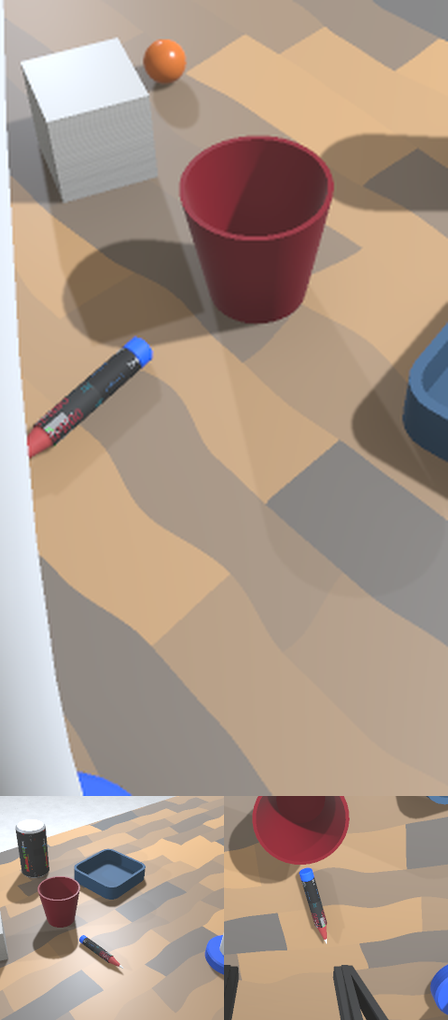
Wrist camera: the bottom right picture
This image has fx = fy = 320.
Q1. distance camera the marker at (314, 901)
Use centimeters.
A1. 37.6

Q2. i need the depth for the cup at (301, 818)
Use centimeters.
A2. 33.2

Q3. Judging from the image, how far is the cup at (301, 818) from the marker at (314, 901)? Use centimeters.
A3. 9.8

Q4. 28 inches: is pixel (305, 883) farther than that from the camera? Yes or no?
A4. no

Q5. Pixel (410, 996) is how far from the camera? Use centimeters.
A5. 49.1

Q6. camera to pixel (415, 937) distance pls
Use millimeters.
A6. 436

